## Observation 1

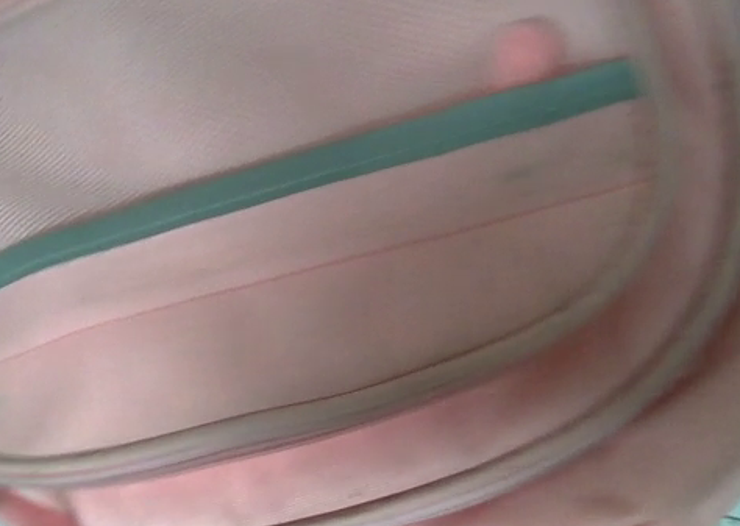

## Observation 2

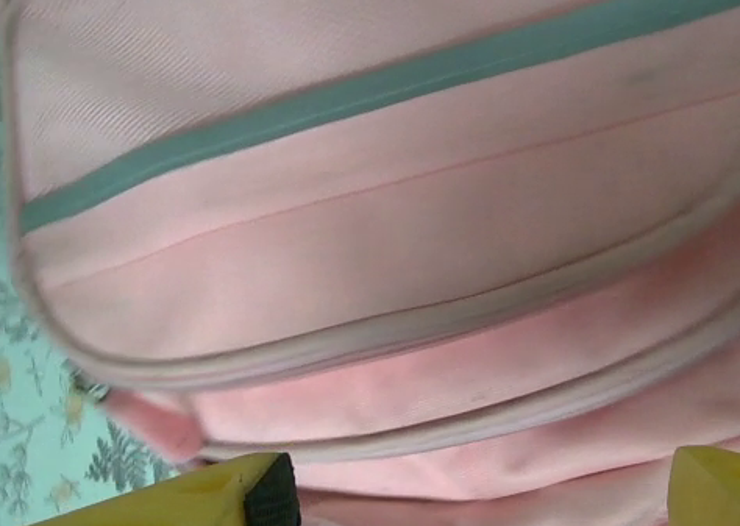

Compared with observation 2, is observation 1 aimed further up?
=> yes
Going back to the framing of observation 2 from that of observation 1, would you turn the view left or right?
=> left
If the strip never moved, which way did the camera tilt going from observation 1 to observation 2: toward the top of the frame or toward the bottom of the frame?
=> toward the bottom of the frame
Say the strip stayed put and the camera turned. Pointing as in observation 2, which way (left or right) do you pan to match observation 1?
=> right
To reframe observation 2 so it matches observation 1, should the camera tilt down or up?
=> up
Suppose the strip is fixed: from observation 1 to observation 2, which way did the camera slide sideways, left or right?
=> left
